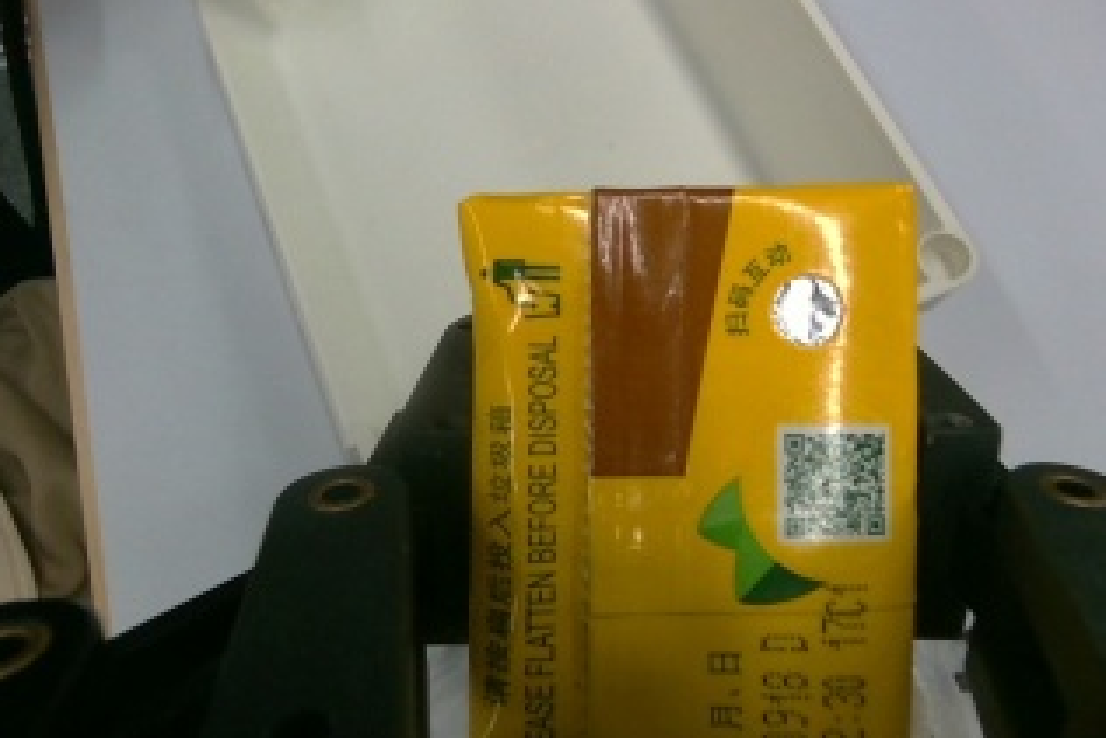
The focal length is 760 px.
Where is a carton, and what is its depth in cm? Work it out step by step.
Pixel: (694, 449)
Endpoints: (474, 472), (915, 472)
Size in pixels = 915 - 474 = 441 px
Actual size ≈ 4.4 cm
Distance from the camera = focal length · actual size / size in pixels = 760 · 4.4 / 441 = 7.6 cm
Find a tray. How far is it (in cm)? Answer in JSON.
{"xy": [313, 148], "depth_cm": 33.3}
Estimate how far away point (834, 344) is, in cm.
7.6
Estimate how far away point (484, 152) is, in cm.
33.2
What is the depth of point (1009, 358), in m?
0.302
